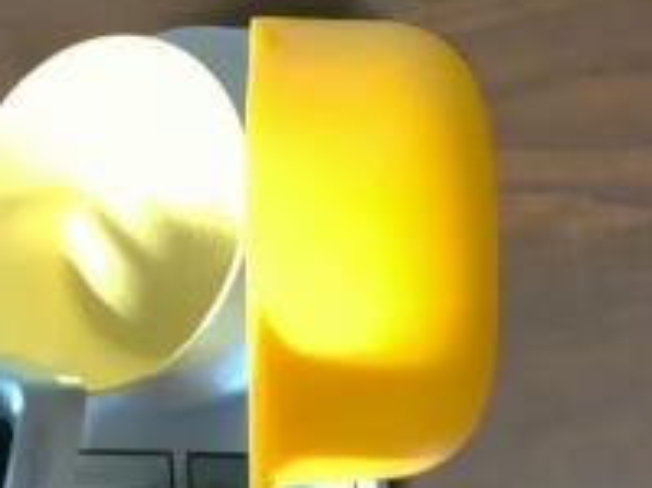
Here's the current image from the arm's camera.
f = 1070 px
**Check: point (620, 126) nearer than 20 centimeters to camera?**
nope

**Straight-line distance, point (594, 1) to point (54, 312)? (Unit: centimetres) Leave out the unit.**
21.7

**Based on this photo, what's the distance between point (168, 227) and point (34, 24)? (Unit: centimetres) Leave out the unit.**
16.1

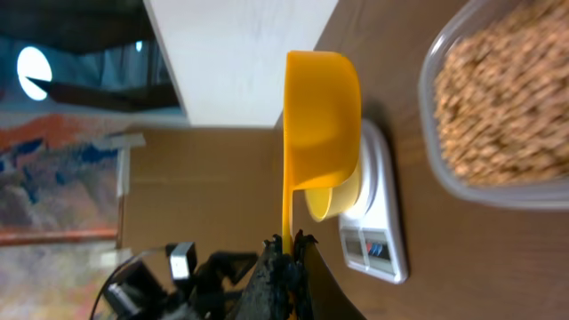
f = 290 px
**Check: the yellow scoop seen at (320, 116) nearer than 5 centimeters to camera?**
nope

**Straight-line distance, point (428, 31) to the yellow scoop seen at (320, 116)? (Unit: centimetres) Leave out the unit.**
27.7

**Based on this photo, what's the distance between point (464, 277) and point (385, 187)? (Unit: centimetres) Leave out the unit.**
12.6

